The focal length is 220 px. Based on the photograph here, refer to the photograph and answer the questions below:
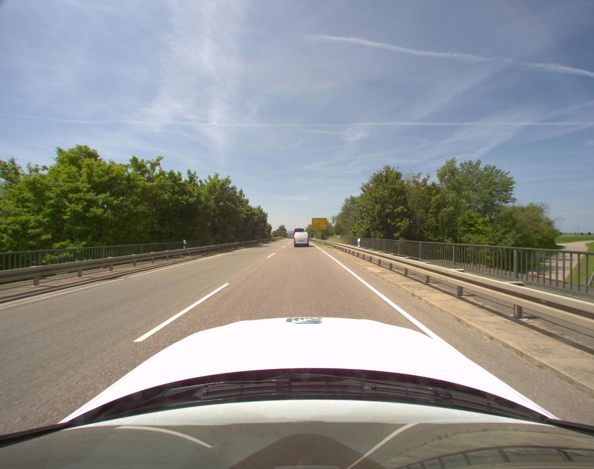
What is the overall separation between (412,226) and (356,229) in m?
8.03

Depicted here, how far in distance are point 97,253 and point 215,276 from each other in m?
8.50

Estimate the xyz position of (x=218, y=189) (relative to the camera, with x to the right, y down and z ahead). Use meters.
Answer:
(-11.13, -5.87, 30.03)

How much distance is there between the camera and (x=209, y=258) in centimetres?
1571

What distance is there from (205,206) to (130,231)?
32.8 ft

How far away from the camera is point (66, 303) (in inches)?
209

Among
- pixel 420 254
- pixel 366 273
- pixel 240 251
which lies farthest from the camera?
pixel 240 251

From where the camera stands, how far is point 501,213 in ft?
111

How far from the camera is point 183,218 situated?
21.3 meters

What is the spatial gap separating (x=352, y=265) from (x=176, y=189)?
17.4 meters

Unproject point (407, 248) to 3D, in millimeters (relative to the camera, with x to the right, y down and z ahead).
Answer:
(5874, 837, 12322)

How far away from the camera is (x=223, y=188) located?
30.4 m

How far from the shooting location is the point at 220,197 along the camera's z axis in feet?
93.0

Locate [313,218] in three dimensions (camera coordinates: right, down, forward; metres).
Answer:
(3.17, -3.67, 56.64)

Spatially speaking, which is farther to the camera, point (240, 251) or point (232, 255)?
point (240, 251)

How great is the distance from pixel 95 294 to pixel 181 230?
1658cm

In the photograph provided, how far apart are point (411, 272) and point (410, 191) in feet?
61.2

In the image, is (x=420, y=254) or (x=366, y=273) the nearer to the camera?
(x=366, y=273)

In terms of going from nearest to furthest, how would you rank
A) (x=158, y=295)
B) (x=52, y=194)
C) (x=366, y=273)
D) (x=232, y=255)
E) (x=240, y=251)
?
(x=158, y=295), (x=366, y=273), (x=52, y=194), (x=232, y=255), (x=240, y=251)

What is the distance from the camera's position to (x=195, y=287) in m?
6.63

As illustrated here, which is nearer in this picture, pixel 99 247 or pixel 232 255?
pixel 99 247

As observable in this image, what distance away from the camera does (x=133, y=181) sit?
49.6 ft

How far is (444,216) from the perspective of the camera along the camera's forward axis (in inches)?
932
